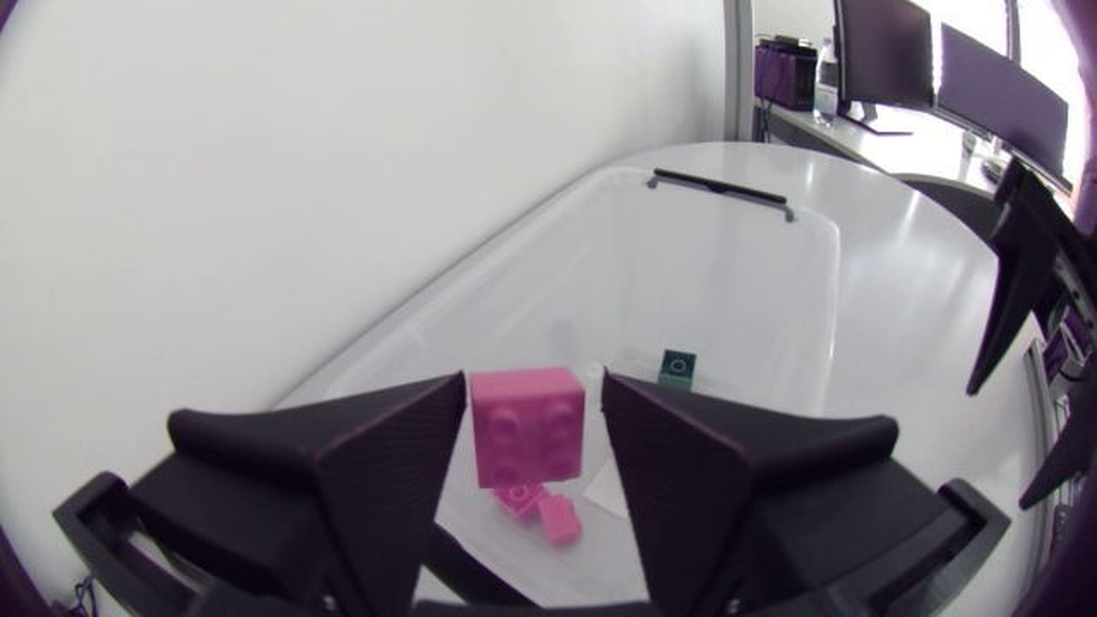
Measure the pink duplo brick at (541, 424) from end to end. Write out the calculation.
Actual size: about 2.8 cm
Edges: (475, 431), (581, 421)
Size in the image = sqrt((581 - 475)^2 + (431 - 421)^2) = 106 px
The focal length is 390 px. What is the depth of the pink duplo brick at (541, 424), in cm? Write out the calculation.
Depth = focal length * actual size / size in the image = 390 * 2.8 / 106 = 10.3 cm
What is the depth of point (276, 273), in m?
0.35
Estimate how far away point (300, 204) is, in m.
0.36
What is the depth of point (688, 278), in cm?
30.4
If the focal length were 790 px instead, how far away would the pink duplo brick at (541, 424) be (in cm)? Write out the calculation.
Depth = focal length * actual size / size in the image = 790 * 2.8 / 106 = 20.9 cm
